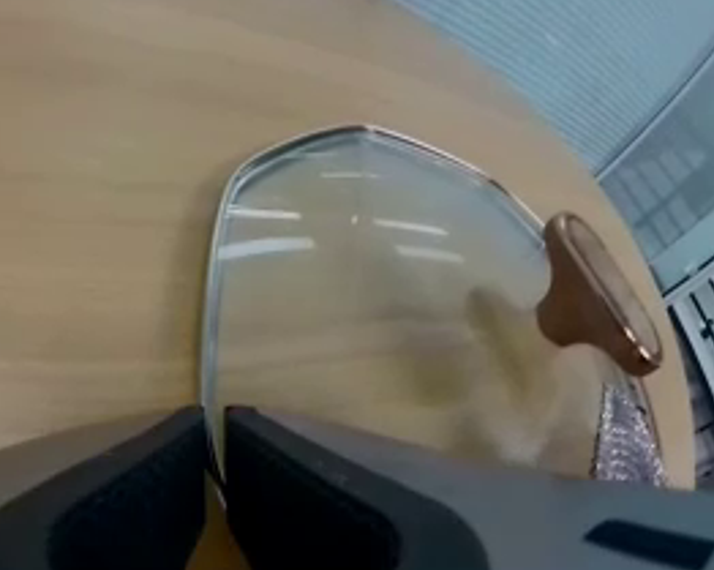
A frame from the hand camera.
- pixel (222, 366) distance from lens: 13.2 cm.
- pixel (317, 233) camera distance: 19.4 cm.
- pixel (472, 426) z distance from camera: 18.9 cm.
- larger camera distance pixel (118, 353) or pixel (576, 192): Pixel (576, 192).
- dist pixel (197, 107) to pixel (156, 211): 8.5 cm.
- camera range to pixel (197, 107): 19.8 cm.
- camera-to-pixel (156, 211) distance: 14.8 cm.
